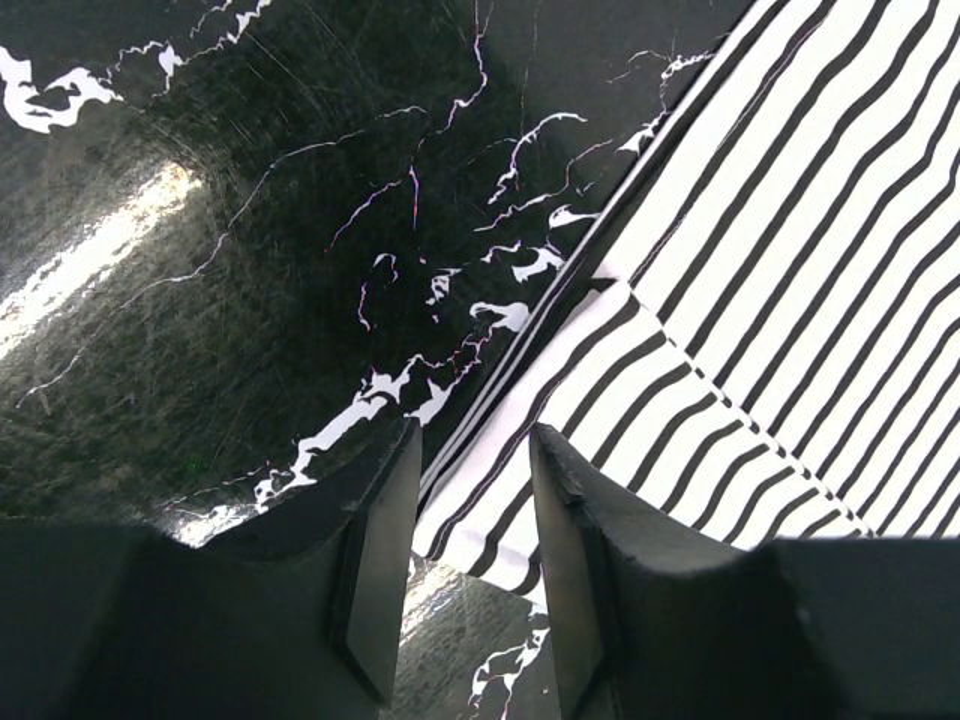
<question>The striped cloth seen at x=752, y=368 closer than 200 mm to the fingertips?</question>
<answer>Yes</answer>
